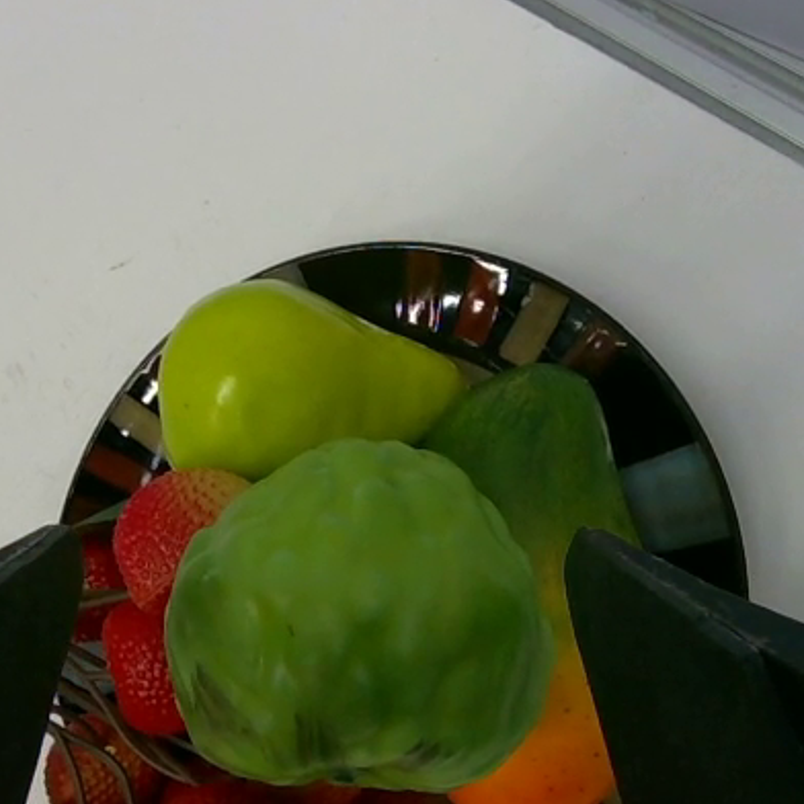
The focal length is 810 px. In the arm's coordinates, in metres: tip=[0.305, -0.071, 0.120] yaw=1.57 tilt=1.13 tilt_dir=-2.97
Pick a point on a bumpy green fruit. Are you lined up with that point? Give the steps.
Bumpy green fruit: at (359, 612)
Spot straight below the gripper: (321, 544)
Gap right in the image ≈ 0.013 m
Gap up in the image ≈ -0.013 m
Image right, in the arm's axes = (cos(yaw), sin(yaw)) = (cos(1.57), sin(1.57)) = (0.001, 1.000)
Image up, in the arm's axes = (-sin(yaw), cos(yaw)) = (-1.000, 0.001)
Move = gap right * image right + gap up * image up = 0.013 * (0.001, 1.000) + (-0.013) * (-1.000, 0.001) = (0.013, 0.013) m
Goal = tip + move = (0.305, -0.071) + (0.013, 0.013) = (0.318, -0.058) m
Length of the move = sqrt(0.013^2 + 0.013^2) = 0.018 m
Lined up (within 0.02 m)? 0.018 < 0.02, so yes
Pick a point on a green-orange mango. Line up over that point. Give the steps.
Green-orange mango: at (558, 476)
Spot straight below the gripper: (321, 544)
Gap right in the image ≈ 0.038 m
Gap up in the image ≈ 0.020 m
Image right, in the arm's axes = (cos(yaw), sin(yaw)) = (cos(1.57), sin(1.57)) = (0.001, 1.000)
Image up, in the arm's axes = (-sin(yaw), cos(yaw)) = (-1.000, 0.001)
Move = gap right * image right + gap up * image up = 0.038 * (0.001, 1.000) + 0.020 * (-1.000, 0.001) = (-0.020, 0.038) m
Goal = tip + move = (0.305, -0.071) + (-0.020, 0.038) = (0.285, -0.033) m
Length of the move = sqrt((-0.020)^2 + 0.038^2) = 0.043 m
Lined up to begin with (within 0.02 m)? 0.043 >= 0.02, so no
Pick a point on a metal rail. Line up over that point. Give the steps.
Metal rail: at (737, 66)
Spot straight below the gripper: (321, 544)
Gap right in the image ≈ 0.102 m
Gap up in the image ≈ 0.168 m
Image right, in the arm's axes = (cos(yaw), sin(yaw)) = (cos(1.57), sin(1.57)) = (0.001, 1.000)
Image up, in the arm's axes = (-sin(yaw), cos(yaw)) = (-1.000, 0.001)
Move = gap right * image right + gap up * image up = 0.102 * (0.001, 1.000) + 0.168 * (-1.000, 0.001) = (-0.168, 0.102) m
Goal = tip + move = (0.305, -0.071) + (-0.168, 0.102) = (0.137, 0.031) m
Length of the move = sqrt((-0.168)^2 + 0.102^2) = 0.197 m
Lined up to begin with (within 0.02 m)? 0.197 >= 0.02, so no
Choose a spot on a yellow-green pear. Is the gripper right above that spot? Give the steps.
Yellow-green pear: at (286, 376)
Spot straight below the gripper: (321, 544)
Gap right in the image ≈ -0.026 m
Gap up in the image ≈ 0.048 m
Image right, in the arm's axes = (cos(yaw), sin(yaw)) = (cos(1.57), sin(1.57)) = (0.001, 1.000)
Image up, in the arm's axes = (-sin(yaw), cos(yaw)) = (-1.000, 0.001)
Move = gap right * image right + gap up * image up = -0.026 * (0.001, 1.000) + 0.048 * (-1.000, 0.001) = (-0.048, -0.026) m
Goal = tip + move = (0.305, -0.071) + (-0.048, -0.026) = (0.257, -0.097) m
Length of the move = sqrt((-0.048)^2 + (-0.026)^2) = 0.055 m
Lined up (within 0.02 m)? 0.055 >= 0.02, so no
